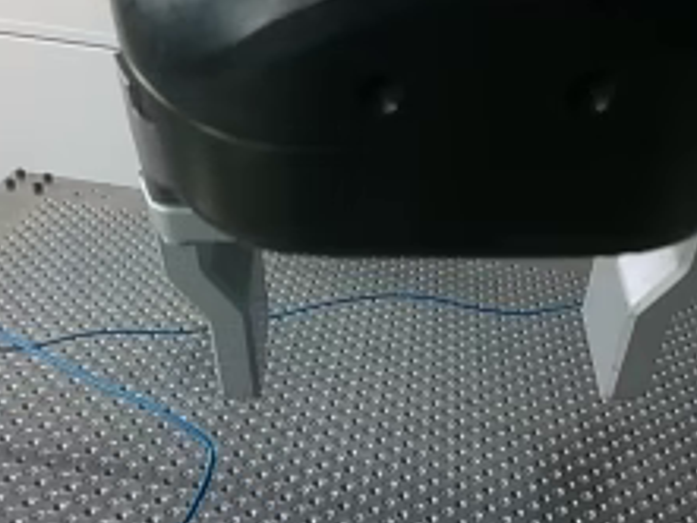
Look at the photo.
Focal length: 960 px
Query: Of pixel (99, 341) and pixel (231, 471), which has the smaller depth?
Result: Pixel (231, 471)
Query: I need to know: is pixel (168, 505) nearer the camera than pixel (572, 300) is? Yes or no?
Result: Yes
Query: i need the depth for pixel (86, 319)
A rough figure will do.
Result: 82 cm
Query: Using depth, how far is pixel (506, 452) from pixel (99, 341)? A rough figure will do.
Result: 34 cm
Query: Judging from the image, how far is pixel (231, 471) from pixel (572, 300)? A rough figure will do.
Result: 44 cm
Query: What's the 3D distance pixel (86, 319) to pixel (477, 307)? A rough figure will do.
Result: 36 cm
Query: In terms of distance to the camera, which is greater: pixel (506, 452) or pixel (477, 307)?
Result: Pixel (477, 307)
